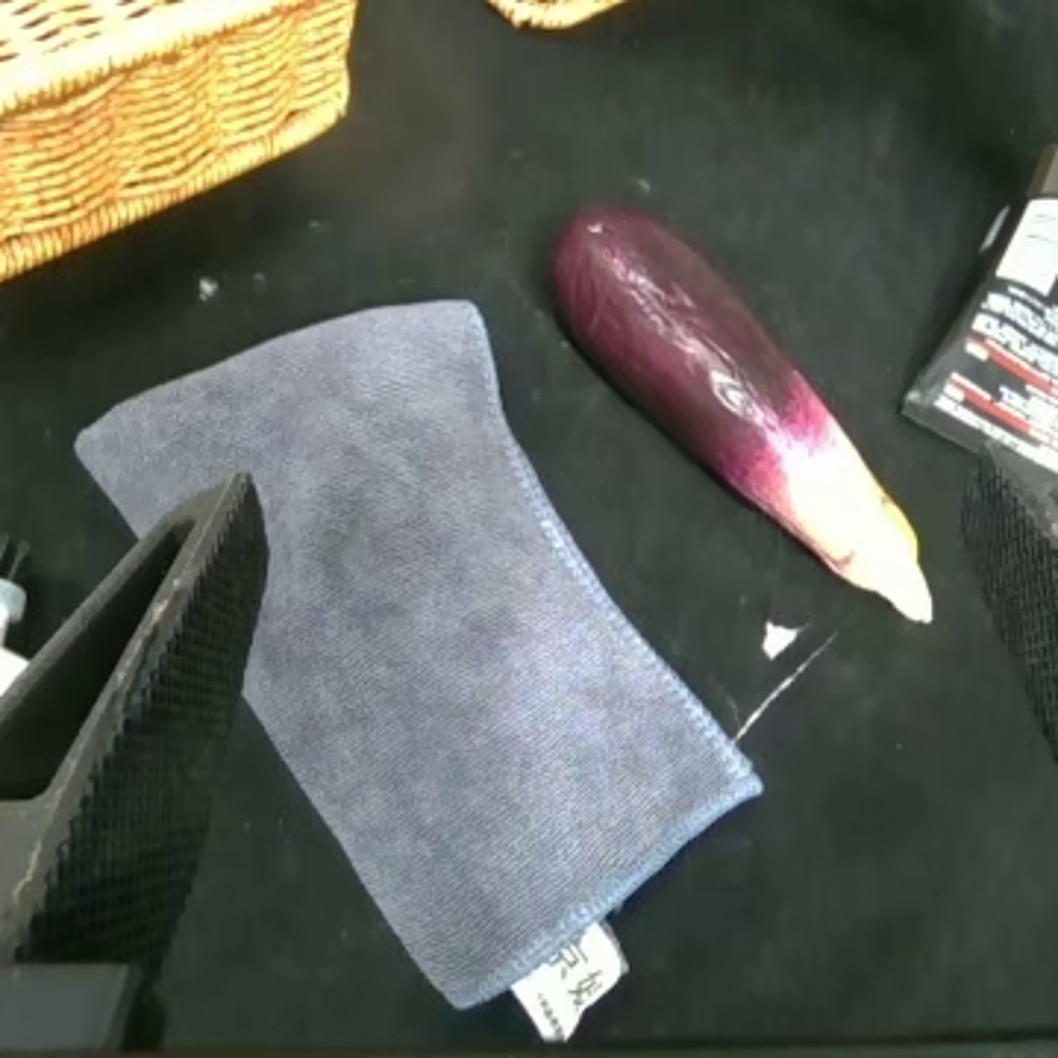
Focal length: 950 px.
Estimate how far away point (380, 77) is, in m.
0.33
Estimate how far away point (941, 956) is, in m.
0.28
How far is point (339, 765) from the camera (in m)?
0.22
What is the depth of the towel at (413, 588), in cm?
23.9
